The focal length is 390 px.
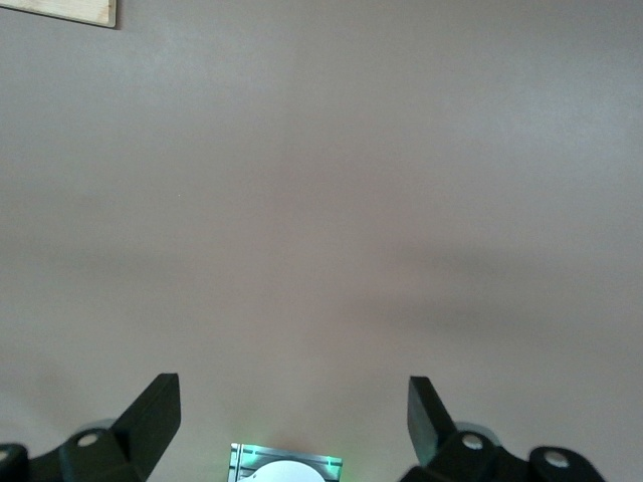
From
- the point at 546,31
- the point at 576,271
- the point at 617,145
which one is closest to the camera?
the point at 546,31

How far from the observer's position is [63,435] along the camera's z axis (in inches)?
26.84

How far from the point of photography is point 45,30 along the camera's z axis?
1.659 ft

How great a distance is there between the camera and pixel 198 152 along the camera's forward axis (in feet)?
1.796

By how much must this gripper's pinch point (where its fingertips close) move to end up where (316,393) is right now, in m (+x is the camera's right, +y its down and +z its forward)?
(-0.001, 0.194, 0.489)

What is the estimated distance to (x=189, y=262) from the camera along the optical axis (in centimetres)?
59.2

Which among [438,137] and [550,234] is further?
[550,234]

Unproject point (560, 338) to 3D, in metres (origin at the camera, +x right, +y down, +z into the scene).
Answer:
(0.381, 0.156, 0.622)

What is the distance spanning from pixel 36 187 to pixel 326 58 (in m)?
0.455

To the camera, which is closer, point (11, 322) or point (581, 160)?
point (581, 160)

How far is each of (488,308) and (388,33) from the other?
42.9 cm

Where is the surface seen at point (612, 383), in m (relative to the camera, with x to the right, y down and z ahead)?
(0.481, 0.235, 0.643)

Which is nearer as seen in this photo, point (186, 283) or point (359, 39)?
point (359, 39)

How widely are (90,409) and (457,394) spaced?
0.630 meters

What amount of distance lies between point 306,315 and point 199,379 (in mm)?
217

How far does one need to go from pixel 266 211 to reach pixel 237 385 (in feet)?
0.993

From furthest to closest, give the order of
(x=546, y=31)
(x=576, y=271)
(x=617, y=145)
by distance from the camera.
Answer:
(x=576, y=271), (x=617, y=145), (x=546, y=31)

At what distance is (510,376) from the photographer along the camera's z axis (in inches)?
25.23

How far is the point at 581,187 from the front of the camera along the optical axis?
0.556m

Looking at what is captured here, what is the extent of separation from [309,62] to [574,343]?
23.43 inches

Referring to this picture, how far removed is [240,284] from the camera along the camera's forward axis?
0.601 metres

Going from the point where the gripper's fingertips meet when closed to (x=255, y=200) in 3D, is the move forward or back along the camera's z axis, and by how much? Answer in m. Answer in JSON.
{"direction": "forward", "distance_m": 0.401}

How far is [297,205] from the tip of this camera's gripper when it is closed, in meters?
0.420

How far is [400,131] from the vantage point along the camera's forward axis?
0.537 m

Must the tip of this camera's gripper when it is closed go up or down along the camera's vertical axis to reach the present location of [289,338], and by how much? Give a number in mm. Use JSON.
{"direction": "down", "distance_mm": 95}

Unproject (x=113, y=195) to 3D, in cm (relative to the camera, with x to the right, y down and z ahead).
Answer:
(-30.9, -6.9, 56.5)

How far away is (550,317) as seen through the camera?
2.007ft
